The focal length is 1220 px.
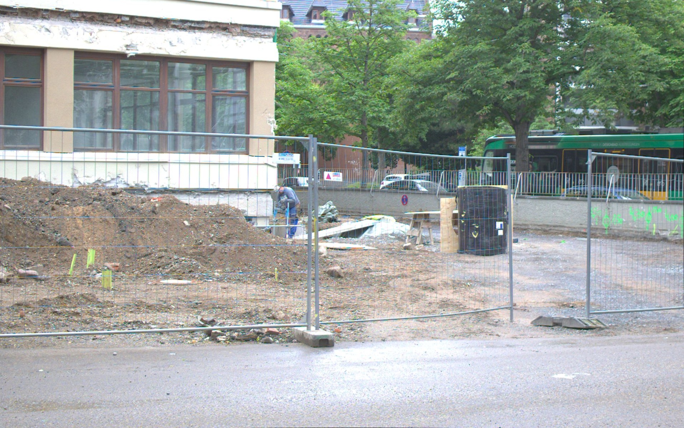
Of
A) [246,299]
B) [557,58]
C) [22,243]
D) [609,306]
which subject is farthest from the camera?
[557,58]

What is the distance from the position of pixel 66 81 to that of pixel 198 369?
70.4 feet

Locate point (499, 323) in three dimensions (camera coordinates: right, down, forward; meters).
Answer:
(1.84, 1.30, 14.07)

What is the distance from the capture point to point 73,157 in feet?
100

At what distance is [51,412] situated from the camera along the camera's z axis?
27.5 ft

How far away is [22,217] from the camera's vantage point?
773 inches

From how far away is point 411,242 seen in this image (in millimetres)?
29565

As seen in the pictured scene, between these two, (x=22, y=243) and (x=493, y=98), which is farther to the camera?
(x=493, y=98)

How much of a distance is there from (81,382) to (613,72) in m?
33.7

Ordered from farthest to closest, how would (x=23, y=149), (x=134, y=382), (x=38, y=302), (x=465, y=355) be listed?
1. (x=23, y=149)
2. (x=38, y=302)
3. (x=465, y=355)
4. (x=134, y=382)

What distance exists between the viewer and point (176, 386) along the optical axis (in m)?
9.42

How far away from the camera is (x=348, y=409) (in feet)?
28.4

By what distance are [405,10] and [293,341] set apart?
42.2 m

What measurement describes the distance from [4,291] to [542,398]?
333 inches

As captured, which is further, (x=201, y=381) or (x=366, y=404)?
(x=201, y=381)

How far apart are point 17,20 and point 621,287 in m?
17.2

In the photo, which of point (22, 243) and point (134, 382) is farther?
point (22, 243)

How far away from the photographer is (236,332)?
41.5 feet

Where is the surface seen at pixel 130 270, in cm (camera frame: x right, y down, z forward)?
(-328, 95, 1916)

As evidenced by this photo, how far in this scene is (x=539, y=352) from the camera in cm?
1169

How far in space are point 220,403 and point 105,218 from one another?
1184 cm

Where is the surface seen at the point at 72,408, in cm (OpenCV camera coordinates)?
(-187, 138, 855)

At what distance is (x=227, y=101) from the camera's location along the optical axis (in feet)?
109
